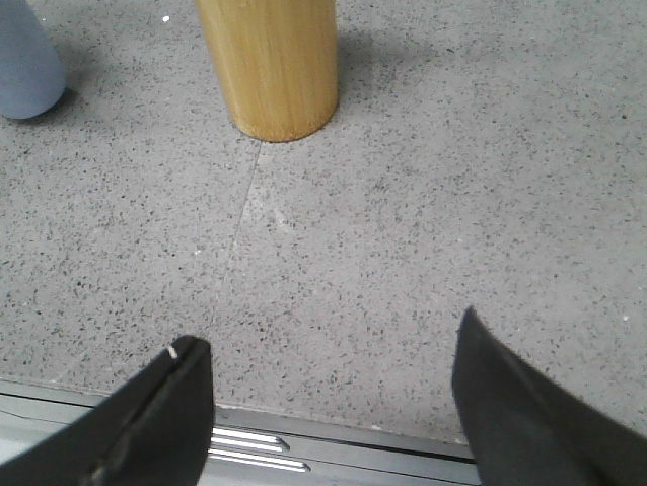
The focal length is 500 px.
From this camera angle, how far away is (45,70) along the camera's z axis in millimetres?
338

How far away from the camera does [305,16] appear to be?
0.26 metres

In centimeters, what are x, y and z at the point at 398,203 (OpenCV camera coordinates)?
(4.6, -2.5, 31.1)

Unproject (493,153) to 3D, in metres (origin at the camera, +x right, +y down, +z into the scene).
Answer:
(0.110, -0.058, 0.325)

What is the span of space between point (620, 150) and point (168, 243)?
11.39 inches

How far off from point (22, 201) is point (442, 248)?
274mm

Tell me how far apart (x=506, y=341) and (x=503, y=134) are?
0.14 metres

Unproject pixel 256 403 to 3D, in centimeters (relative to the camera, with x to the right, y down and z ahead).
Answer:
(-3.4, 8.2, 25.8)

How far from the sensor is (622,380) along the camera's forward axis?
0.25m

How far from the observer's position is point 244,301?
0.937 ft

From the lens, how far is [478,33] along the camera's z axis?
0.38 meters

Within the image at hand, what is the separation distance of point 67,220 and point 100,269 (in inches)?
1.84

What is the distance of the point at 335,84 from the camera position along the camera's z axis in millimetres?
325

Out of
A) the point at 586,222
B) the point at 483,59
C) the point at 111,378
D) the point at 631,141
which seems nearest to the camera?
the point at 111,378

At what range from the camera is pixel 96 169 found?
34.1 cm

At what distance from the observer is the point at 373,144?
1.099ft

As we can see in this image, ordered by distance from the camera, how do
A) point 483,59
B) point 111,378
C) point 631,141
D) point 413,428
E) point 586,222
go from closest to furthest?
point 413,428
point 111,378
point 586,222
point 631,141
point 483,59

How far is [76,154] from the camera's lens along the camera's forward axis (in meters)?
0.35

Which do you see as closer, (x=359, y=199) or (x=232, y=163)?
(x=359, y=199)

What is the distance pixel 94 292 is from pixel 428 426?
0.659 feet

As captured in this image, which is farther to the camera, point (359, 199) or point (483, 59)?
point (483, 59)

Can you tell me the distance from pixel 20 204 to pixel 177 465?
0.984 ft

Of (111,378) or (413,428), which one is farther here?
(111,378)
